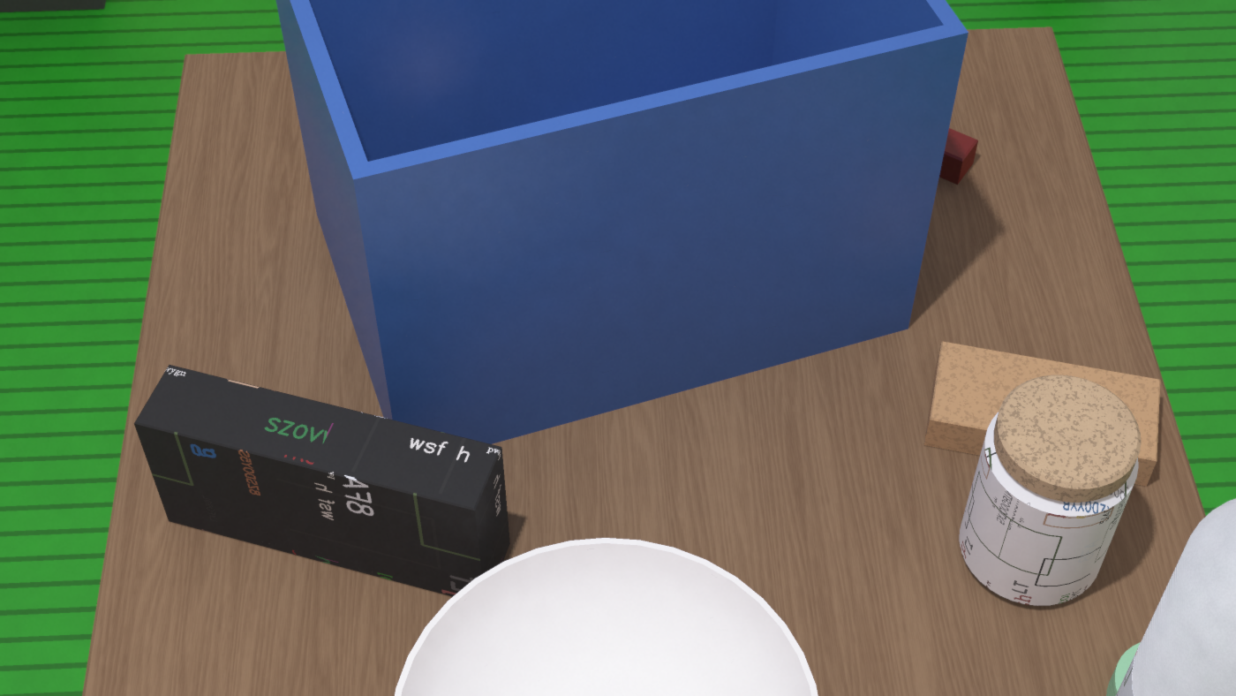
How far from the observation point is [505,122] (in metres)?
1.041

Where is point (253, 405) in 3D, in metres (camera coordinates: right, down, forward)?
(-0.179, 0.028, 0.855)

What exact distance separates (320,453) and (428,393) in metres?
0.080

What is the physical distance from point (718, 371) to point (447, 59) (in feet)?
0.768

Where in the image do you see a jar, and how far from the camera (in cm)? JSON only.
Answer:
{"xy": [1050, 489], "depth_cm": 80.8}

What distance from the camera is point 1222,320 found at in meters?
1.881

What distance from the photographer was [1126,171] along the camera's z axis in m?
2.024

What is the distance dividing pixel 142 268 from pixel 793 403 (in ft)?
3.773

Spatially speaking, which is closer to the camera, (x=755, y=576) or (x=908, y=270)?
(x=755, y=576)

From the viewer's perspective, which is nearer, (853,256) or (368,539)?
(368,539)

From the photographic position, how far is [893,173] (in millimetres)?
890

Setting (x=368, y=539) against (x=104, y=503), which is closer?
(x=368, y=539)

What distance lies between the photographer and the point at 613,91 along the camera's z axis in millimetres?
1051

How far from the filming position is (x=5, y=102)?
6.874 ft

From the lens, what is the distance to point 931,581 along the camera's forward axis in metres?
0.894

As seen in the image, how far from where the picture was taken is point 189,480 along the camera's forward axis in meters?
0.876

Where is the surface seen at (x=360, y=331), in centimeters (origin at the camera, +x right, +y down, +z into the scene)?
(-14.2, -0.9, 95.9)

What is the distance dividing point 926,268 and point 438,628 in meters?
0.385
